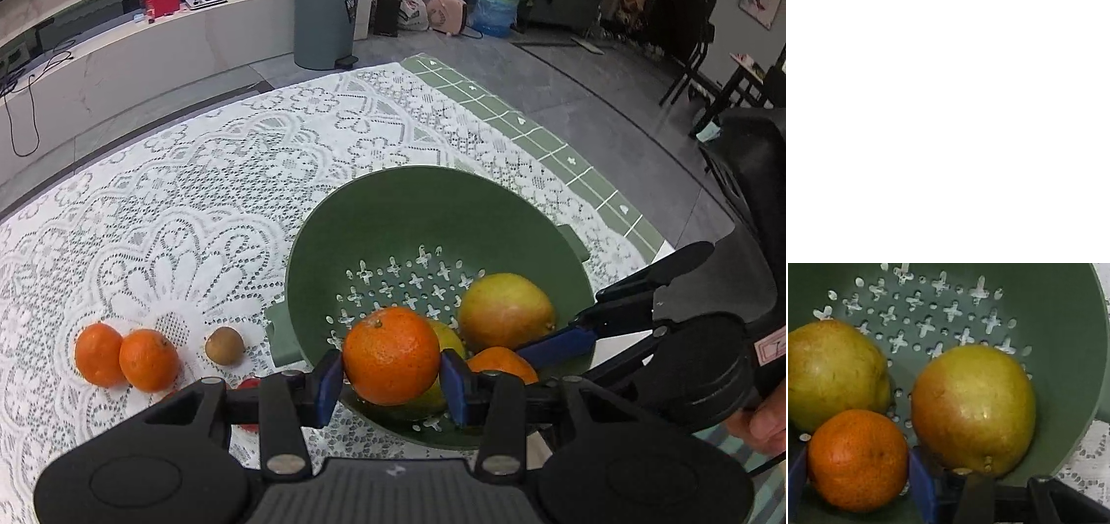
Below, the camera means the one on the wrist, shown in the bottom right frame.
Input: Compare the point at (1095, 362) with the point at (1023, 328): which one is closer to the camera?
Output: the point at (1095, 362)
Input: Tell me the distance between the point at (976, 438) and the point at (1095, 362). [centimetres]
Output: about 5.9 centimetres
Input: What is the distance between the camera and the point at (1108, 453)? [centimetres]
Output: about 20.8 centimetres
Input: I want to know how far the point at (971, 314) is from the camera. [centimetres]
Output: about 23.8 centimetres
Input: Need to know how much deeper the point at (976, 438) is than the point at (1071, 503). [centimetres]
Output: about 6.9 centimetres
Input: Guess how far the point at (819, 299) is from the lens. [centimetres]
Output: about 22.9 centimetres
